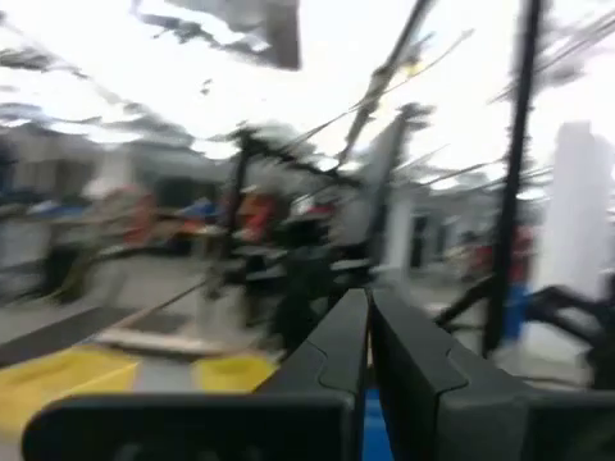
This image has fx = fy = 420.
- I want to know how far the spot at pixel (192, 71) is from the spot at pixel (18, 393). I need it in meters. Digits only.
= 4.03
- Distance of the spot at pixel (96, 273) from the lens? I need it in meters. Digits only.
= 4.13
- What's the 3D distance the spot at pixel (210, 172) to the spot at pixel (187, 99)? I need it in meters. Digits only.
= 0.79
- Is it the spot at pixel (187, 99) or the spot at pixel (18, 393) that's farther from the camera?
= spot at pixel (187, 99)
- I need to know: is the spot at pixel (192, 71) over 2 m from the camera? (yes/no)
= yes
